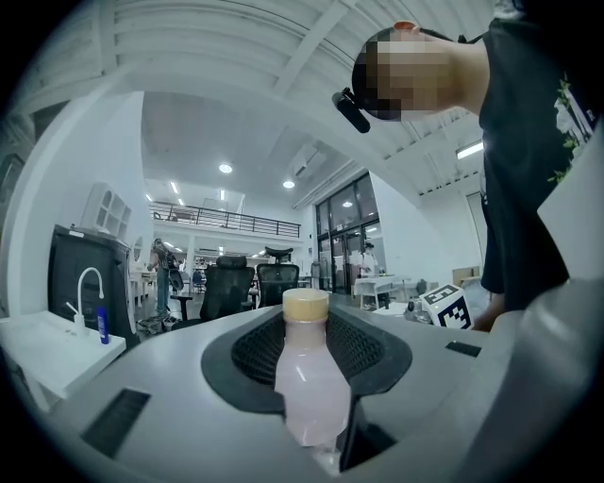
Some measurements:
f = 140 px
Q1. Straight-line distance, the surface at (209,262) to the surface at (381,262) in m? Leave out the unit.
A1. 6.90

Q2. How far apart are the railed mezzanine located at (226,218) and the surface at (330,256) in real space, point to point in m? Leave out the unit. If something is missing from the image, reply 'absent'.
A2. 5.12

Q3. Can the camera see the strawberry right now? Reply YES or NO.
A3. NO

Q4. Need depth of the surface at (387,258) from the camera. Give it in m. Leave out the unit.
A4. 3.89

